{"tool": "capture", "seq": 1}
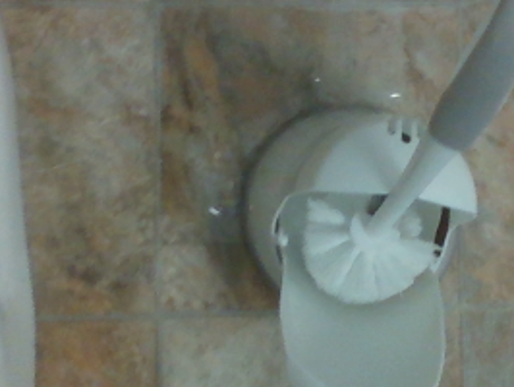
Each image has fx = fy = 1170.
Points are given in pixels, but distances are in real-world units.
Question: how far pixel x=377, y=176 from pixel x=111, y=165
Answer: About 23.6 centimeters

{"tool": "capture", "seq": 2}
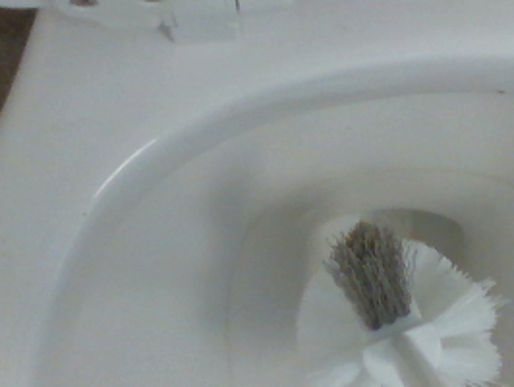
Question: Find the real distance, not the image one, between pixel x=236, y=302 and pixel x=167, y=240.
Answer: About 7.7 centimeters

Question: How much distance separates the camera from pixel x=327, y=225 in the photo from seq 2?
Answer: About 58.2 centimeters

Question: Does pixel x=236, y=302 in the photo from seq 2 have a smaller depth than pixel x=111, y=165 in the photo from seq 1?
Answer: Yes

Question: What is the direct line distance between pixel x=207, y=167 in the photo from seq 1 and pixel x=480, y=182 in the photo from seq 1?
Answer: About 17.9 centimeters

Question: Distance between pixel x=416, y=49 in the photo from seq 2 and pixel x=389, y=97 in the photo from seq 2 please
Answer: About 6.6 centimeters

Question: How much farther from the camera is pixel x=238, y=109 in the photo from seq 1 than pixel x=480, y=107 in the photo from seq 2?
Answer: 30.2 centimeters

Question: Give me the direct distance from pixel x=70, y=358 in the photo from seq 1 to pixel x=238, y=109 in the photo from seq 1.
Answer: About 19.3 centimeters

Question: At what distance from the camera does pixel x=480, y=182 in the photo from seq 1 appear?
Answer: About 76.5 centimeters

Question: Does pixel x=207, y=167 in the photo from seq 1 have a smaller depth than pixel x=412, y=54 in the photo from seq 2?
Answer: No

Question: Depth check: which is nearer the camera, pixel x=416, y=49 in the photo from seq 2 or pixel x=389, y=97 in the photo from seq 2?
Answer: Pixel x=416, y=49 in the photo from seq 2

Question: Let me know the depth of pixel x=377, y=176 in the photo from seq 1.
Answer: About 57.8 centimeters

